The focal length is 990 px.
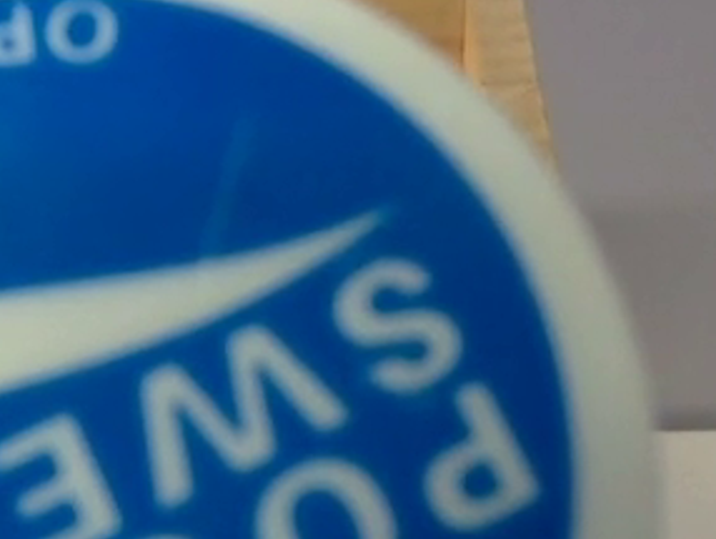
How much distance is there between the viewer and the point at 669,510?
70.4 cm

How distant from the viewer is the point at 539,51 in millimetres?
525

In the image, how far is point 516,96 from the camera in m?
0.263

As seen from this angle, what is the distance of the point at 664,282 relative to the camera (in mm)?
650

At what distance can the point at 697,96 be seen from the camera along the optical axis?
1.791 ft

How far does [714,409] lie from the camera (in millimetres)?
749

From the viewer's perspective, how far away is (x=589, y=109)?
0.552 m

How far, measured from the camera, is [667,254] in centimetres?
63.2

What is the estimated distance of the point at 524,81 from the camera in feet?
0.875
